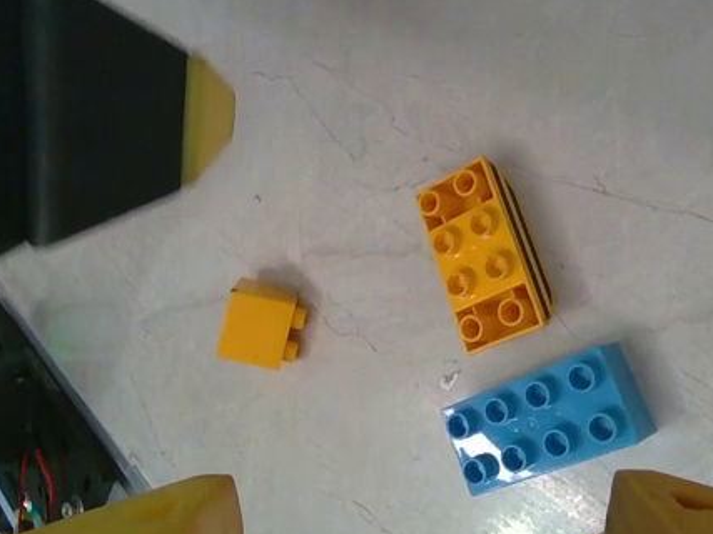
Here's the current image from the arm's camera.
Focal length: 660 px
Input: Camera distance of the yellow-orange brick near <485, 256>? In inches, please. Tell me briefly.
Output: The depth of the yellow-orange brick near <485, 256> is 8.9 in.
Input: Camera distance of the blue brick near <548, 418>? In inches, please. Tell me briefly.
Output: The depth of the blue brick near <548, 418> is 8.3 in.
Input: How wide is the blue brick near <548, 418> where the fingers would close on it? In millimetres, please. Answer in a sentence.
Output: The width across the blue brick near <548, 418> works out to 31 mm.
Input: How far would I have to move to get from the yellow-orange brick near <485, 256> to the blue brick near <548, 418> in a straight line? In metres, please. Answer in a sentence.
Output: The vector from the yellow-orange brick near <485, 256> to the blue brick near <548, 418> has a length of 0.058 m.
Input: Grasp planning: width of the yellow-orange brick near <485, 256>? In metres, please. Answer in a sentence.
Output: The true width of the yellow-orange brick near <485, 256> is 0.033 m.
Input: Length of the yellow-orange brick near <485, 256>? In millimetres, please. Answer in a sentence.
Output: Measured along its longest side, the yellow-orange brick near <485, 256> is about 61 mm.
